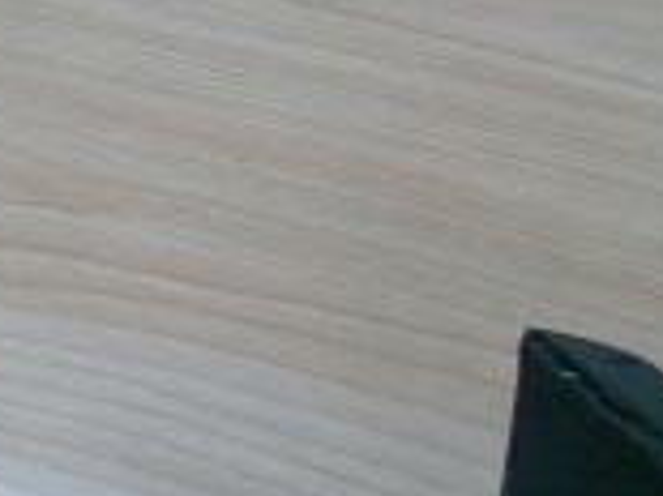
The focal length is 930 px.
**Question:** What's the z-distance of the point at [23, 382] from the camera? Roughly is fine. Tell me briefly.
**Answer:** That's 18 centimetres.

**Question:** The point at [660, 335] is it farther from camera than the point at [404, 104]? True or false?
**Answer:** false

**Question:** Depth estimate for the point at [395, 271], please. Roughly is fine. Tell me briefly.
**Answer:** 20 centimetres.

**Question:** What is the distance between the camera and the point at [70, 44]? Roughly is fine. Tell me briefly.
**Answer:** Maybe 25 centimetres.

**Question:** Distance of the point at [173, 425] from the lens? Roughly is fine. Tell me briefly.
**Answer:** Depth: 17 centimetres.

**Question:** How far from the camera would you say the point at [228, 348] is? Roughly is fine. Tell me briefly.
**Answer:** 19 centimetres, roughly.

